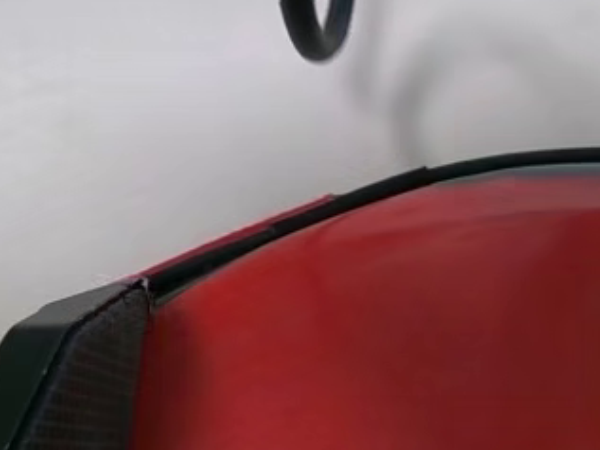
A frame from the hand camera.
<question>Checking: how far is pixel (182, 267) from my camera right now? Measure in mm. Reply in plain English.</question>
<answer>Pixel (182, 267) lies at roughly 111 millimeters from the camera.</answer>
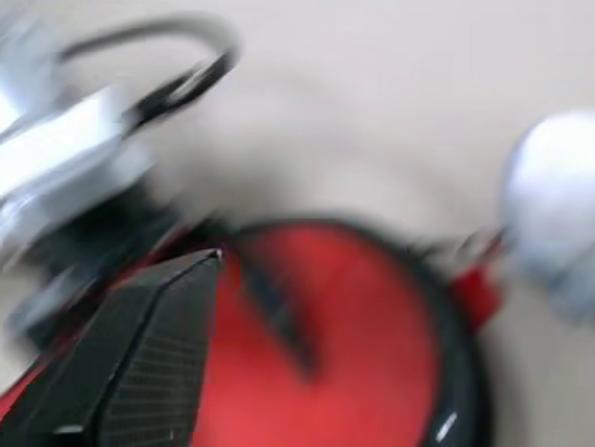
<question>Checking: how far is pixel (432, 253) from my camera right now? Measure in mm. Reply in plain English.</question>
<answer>Pixel (432, 253) lies at roughly 270 millimeters from the camera.</answer>
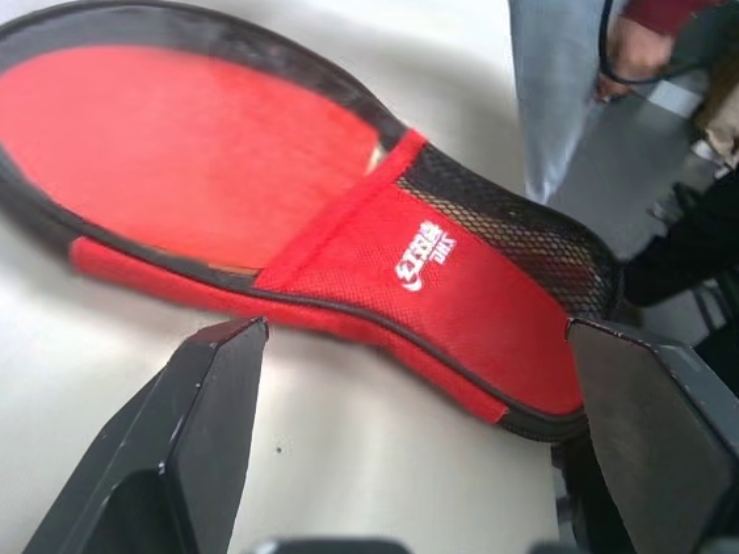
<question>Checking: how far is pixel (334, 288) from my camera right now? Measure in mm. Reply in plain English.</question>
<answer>Pixel (334, 288) lies at roughly 180 millimeters from the camera.</answer>
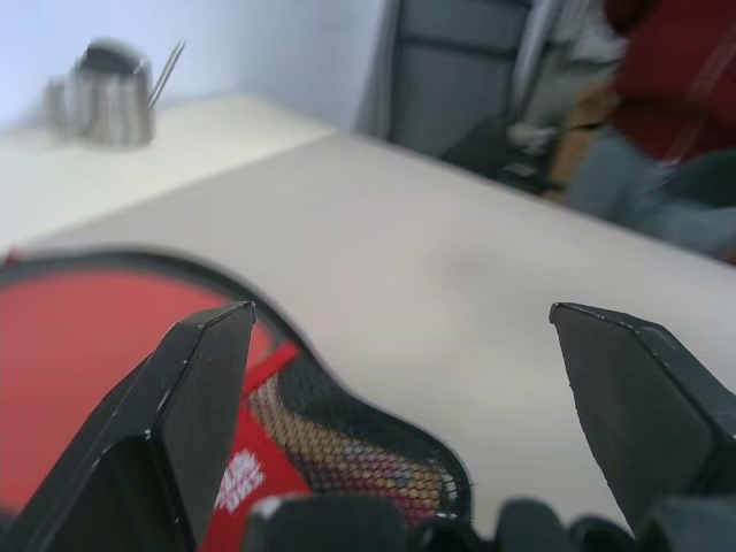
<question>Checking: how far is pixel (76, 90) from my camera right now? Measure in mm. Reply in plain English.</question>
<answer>Pixel (76, 90) lies at roughly 534 millimeters from the camera.</answer>
